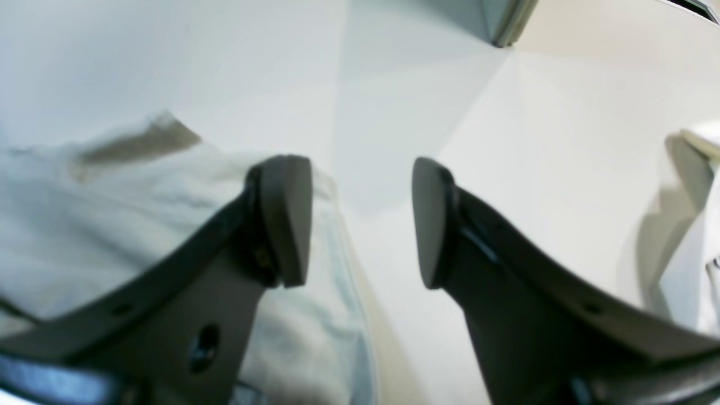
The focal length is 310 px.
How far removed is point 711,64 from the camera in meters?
0.365

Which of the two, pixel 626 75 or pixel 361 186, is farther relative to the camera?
pixel 626 75

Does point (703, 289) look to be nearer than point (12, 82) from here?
Yes

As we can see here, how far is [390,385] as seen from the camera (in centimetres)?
17.6

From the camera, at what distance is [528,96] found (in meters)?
0.311

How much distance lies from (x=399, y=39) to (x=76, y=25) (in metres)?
0.344

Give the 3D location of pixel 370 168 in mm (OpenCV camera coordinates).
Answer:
(8, -28, 251)

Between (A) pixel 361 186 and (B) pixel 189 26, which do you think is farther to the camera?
(B) pixel 189 26

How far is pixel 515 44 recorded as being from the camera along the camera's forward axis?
1.160 ft

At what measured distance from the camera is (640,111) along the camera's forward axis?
1.026ft

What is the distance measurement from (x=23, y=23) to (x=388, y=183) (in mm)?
421

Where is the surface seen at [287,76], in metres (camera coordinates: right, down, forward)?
(-0.071, -0.123, 0.298)

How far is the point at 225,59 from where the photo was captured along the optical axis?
0.304 m

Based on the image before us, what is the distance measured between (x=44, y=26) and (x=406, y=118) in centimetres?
39.0

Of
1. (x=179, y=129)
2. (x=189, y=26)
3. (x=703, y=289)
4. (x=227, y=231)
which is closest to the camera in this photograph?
(x=227, y=231)

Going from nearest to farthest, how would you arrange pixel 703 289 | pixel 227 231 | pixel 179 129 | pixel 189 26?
pixel 227 231
pixel 703 289
pixel 179 129
pixel 189 26

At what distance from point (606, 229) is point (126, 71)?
43.9 centimetres

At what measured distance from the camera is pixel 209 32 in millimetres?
324

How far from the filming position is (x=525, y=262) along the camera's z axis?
65mm

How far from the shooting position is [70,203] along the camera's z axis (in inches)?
8.52

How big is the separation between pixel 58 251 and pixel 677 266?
41.1cm

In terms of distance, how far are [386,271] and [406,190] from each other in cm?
6.9

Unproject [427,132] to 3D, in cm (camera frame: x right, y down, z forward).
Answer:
(5.9, -6.3, 27.6)
